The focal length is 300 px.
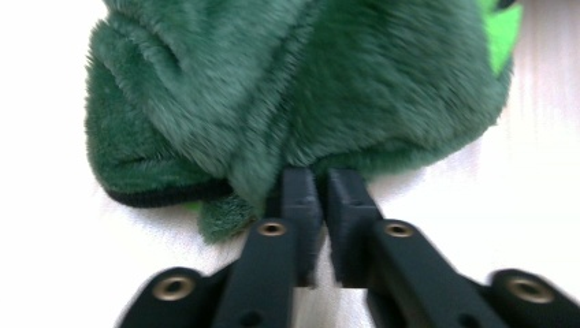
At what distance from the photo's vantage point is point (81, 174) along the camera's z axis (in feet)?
0.389

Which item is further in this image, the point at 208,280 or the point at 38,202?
the point at 38,202

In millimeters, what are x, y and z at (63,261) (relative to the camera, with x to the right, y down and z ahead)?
(-81, 35, 106)

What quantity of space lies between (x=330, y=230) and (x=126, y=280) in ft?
0.247

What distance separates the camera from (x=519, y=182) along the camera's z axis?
0.429ft

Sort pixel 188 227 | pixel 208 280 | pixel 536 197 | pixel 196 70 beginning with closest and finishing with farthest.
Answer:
pixel 208 280
pixel 196 70
pixel 188 227
pixel 536 197

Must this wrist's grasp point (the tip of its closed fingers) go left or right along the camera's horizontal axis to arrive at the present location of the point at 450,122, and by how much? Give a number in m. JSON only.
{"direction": "right", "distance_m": 0.037}

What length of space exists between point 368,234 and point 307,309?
0.160 ft

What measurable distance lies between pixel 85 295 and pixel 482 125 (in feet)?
0.462

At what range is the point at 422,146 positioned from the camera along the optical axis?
92 millimetres

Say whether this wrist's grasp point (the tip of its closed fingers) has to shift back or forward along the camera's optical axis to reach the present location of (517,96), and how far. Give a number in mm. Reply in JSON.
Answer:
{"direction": "forward", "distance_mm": 36}

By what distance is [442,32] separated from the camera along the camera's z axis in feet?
0.307

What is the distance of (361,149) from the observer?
3.65 inches

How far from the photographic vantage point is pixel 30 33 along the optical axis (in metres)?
0.144

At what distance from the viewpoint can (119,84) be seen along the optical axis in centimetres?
9.0

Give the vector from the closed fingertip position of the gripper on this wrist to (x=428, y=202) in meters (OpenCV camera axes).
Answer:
(0.048, 0.009, 0.010)

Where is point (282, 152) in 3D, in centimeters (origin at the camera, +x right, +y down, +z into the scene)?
(-0.2, -0.4, 9.3)

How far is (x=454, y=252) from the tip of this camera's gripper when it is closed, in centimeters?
6.2

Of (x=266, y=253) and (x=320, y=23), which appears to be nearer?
(x=266, y=253)

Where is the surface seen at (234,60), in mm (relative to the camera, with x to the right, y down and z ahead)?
(-16, -30, 86)

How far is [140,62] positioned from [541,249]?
16.4cm

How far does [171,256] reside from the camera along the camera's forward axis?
10.9 cm

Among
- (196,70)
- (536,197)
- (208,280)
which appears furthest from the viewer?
(536,197)

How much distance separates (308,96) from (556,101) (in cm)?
14.4

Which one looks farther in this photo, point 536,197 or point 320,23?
point 536,197

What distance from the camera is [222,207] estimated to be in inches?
3.79

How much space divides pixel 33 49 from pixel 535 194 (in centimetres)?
24.0
